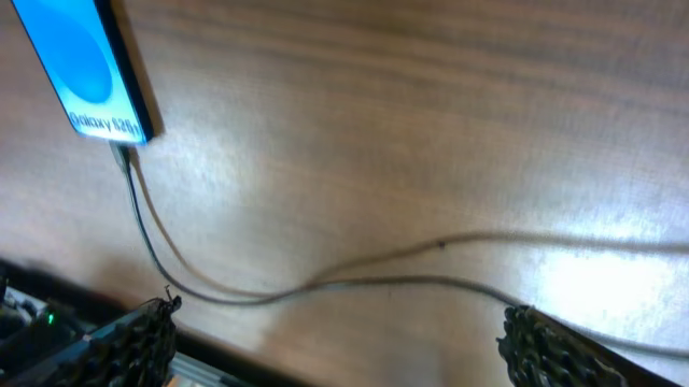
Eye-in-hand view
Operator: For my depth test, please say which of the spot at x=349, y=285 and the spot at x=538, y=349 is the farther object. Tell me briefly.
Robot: Farther: the spot at x=349, y=285
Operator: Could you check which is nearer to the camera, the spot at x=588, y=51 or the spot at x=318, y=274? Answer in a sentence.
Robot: The spot at x=588, y=51 is the nearer one.
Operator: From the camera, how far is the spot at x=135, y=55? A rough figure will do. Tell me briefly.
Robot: Around 21cm.
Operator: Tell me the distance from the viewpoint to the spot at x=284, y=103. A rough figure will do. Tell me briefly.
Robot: Roughly 19cm.
